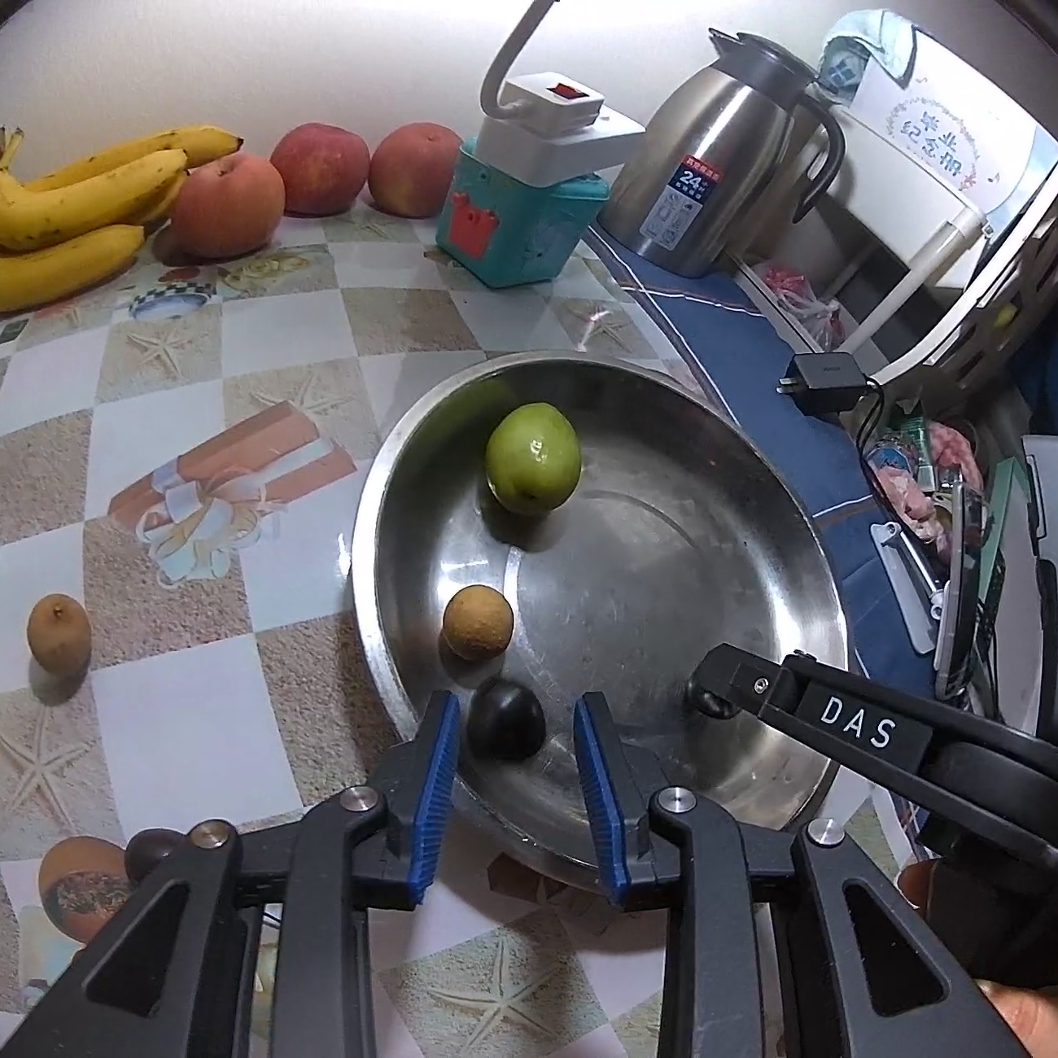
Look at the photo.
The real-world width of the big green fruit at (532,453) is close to 1.5in.
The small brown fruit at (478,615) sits 6.3in from the camera.
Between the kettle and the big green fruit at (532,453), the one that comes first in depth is the big green fruit.
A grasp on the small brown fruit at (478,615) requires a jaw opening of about 0.9in.
